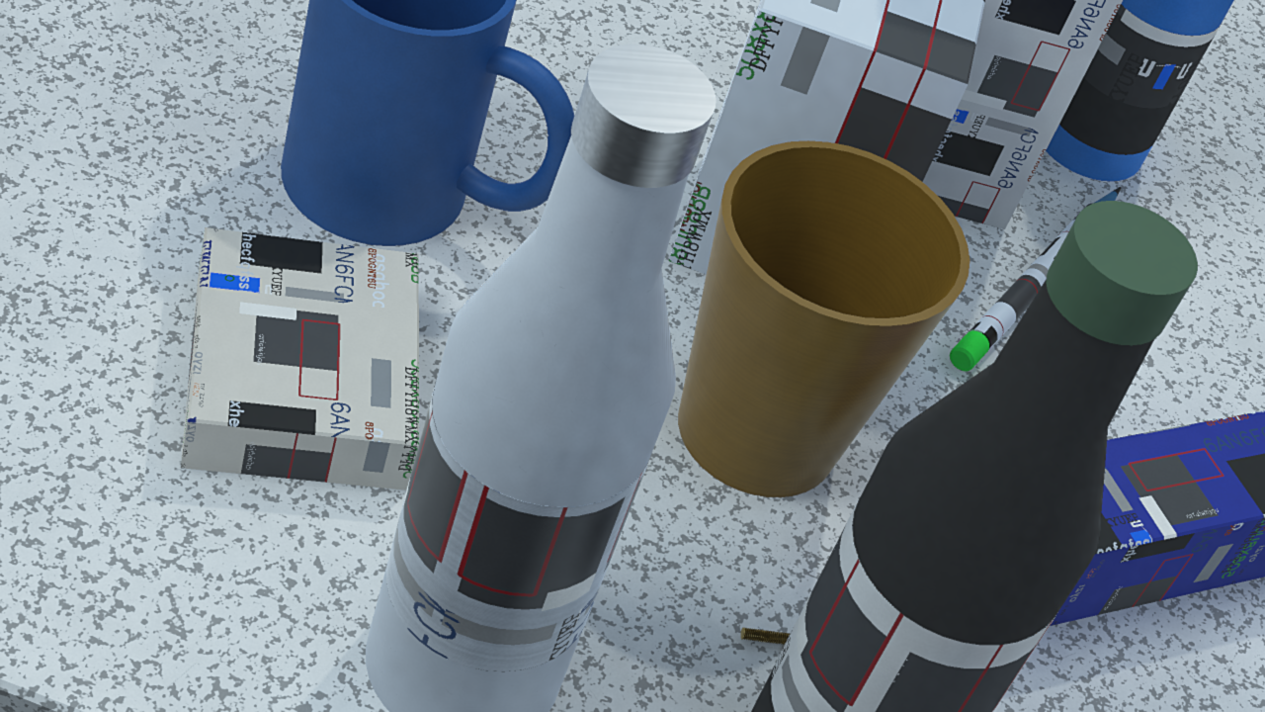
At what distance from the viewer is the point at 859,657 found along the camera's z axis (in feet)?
1.89

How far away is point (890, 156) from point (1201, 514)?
15.8 centimetres

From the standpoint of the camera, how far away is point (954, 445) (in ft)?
1.75

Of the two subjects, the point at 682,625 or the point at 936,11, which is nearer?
the point at 682,625

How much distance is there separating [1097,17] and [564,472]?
33.4cm

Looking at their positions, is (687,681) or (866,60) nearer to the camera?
(687,681)

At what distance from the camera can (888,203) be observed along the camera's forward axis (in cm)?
70.9

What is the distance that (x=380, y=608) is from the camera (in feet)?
2.05

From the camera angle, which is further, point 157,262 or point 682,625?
point 157,262

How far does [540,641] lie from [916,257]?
195 millimetres

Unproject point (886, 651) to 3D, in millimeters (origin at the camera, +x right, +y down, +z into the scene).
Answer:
(67, 77, 567)

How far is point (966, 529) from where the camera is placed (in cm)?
53.4

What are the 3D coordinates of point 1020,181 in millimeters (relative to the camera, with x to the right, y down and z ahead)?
(150, -67, 835)

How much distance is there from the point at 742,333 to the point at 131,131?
0.807ft

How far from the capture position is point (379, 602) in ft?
2.06

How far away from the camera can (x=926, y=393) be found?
0.78 m

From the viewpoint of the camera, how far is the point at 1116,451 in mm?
724

